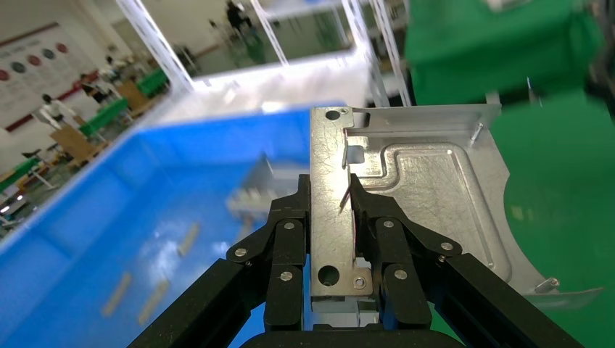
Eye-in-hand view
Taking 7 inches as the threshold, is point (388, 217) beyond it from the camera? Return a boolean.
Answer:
False
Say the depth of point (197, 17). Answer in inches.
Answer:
171.1
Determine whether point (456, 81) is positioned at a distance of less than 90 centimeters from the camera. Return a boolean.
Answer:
False
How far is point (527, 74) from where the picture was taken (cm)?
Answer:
111.2
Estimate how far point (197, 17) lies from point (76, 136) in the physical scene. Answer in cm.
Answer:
242.8
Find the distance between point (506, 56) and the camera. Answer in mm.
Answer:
1085
